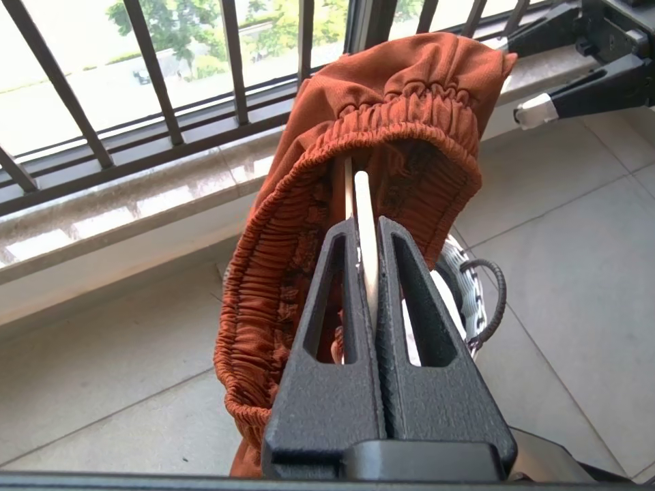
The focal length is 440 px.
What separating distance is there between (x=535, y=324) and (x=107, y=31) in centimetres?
104.3

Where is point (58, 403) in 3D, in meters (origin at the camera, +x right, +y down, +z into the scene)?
(-0.562, 0.330, 0.905)

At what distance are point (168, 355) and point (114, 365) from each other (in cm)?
11.5

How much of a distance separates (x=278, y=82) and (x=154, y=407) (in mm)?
719

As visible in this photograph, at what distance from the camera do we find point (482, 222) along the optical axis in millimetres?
1177

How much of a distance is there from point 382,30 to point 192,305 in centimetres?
71.9

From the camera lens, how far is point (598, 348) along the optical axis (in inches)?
40.36

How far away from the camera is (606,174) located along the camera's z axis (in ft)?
4.21

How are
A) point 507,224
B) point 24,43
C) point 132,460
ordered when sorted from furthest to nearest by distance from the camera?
point 507,224 → point 132,460 → point 24,43

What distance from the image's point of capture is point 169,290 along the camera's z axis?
1.04 metres

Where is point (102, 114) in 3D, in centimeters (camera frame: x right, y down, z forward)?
(-40.1, -23.3, 78.4)

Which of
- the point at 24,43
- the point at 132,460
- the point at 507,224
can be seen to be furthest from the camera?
the point at 507,224

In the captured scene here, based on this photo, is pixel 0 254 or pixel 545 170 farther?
pixel 545 170

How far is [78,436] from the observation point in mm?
875

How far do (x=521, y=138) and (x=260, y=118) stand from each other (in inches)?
33.58

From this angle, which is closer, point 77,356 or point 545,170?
point 77,356

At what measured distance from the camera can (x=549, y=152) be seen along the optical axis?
1.31 meters

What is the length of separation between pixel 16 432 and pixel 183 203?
0.58 m

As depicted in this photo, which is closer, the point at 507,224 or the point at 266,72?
the point at 266,72

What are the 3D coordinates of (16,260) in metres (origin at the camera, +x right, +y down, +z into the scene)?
(-0.552, 0.026, 0.773)

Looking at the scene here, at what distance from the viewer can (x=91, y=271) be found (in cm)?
89.5

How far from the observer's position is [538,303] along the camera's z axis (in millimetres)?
1072

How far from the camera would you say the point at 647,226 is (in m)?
1.20
